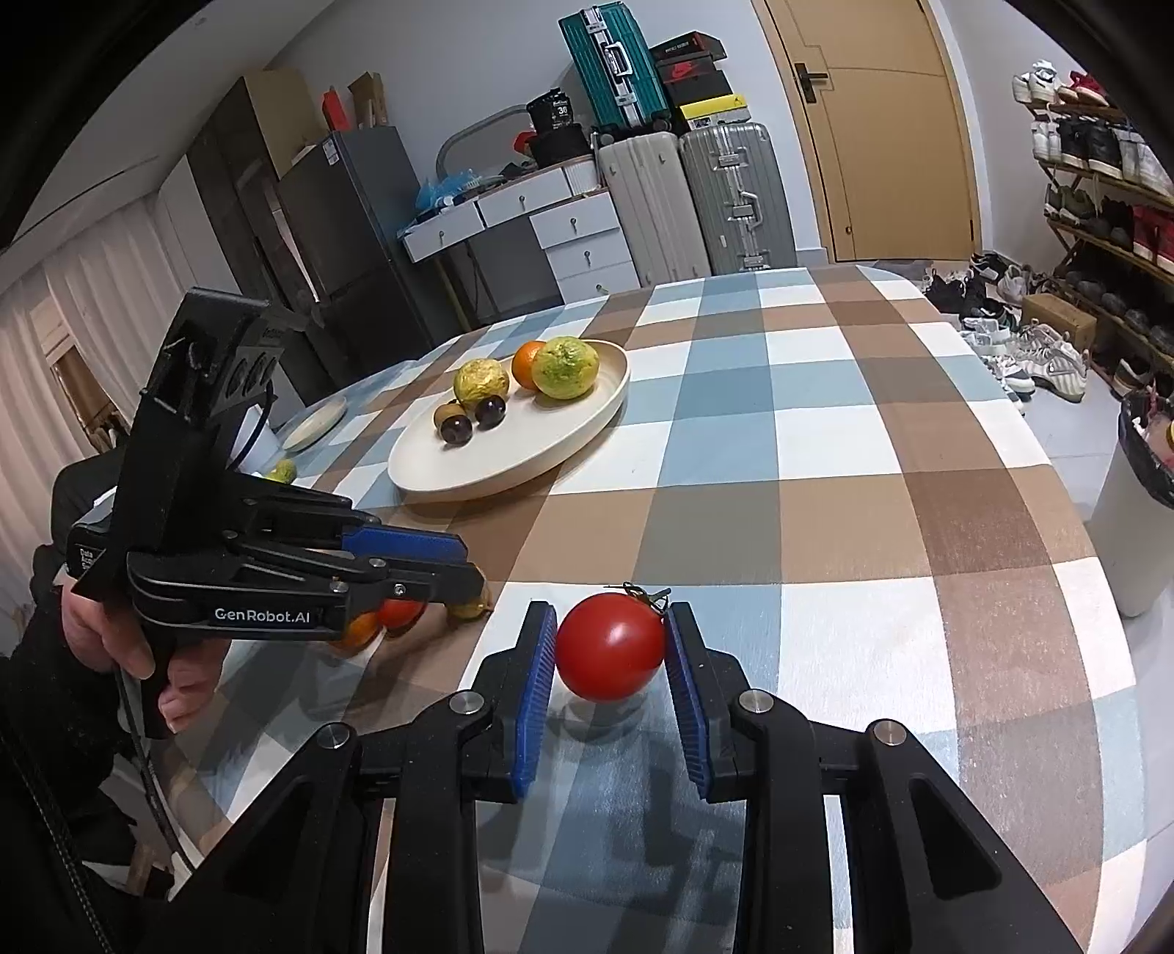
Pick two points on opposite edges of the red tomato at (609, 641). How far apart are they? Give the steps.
True size ≈ 3.0 cm
Edge pixels: (609, 592), (609, 701)
Size in pixels = 701 - 592 = 109 px
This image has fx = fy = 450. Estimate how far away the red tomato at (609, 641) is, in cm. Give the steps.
Depth = focal length · true size / size in pixels = 450 · 3.0 / 109 = 12.4 cm
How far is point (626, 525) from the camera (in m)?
0.226
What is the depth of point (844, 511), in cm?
18.7
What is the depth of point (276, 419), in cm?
277.7
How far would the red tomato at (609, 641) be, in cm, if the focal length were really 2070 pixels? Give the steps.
Depth = focal length · true size / size in pixels = 2070 · 3.0 / 109 = 57.0 cm
